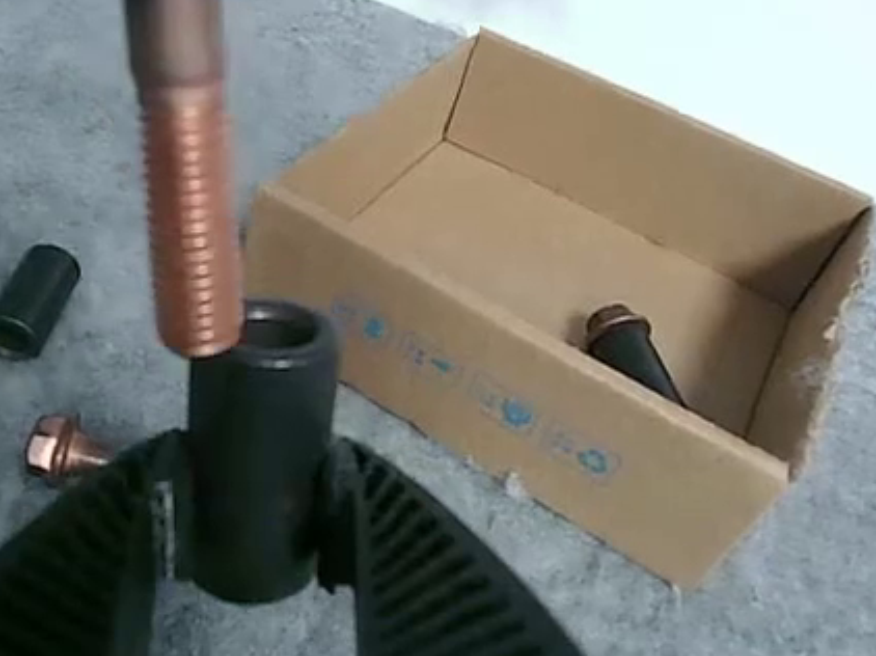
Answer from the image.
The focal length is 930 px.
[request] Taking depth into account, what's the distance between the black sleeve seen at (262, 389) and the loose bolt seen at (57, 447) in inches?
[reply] 5.1 inches
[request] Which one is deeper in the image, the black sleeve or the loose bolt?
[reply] the loose bolt
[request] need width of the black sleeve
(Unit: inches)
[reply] 0.8 inches
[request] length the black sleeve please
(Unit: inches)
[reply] 1.6 inches
